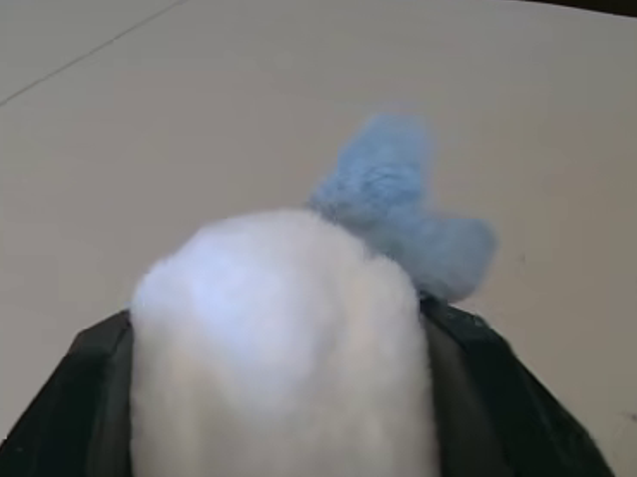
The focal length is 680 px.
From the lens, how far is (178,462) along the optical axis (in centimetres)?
10.5

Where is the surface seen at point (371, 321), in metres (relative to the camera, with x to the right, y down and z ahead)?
(0.009, 0.014, 0.116)

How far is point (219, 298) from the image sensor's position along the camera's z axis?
0.371ft

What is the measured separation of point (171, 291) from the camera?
0.117 metres

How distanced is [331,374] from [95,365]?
0.037 m

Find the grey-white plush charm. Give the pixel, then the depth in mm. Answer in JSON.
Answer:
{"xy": [283, 388], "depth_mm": 106}

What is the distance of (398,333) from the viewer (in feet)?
0.383

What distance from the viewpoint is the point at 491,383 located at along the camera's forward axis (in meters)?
0.098

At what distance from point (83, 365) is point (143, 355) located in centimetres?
1.7

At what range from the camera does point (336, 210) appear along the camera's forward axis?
0.136 m

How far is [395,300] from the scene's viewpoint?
0.121 m

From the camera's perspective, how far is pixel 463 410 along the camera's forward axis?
3.94 inches

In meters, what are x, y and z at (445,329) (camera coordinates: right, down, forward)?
(0.020, 0.015, 0.114)
